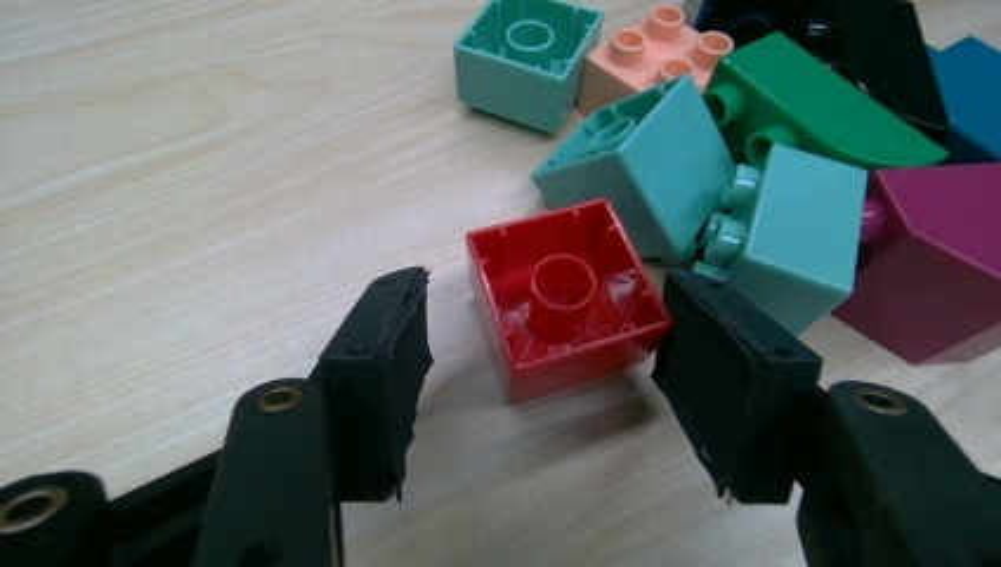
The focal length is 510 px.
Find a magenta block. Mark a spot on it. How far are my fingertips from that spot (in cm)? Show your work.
Where the fingertips would meet: pixel (543, 317), depth ≈ 11.4 cm
Magenta block: pixel (933, 272), depth ≈ 9.7 cm
Forward = object depth − fingertip depth = 9.7 − 11.4 = -1.7 cm
Right of the fingertips ≈ 7.3 cm
Down from the fingertips ≈ -1.0 cm
Total distance = √(forward² + right² + down²) = √((-1.7)² + 7.3² + (-1.0)²) = 7.6 cm
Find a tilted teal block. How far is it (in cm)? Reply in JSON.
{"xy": [643, 161], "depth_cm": 10.9}
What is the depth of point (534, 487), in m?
0.102
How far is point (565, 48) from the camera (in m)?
0.151
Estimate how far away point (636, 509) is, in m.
0.100
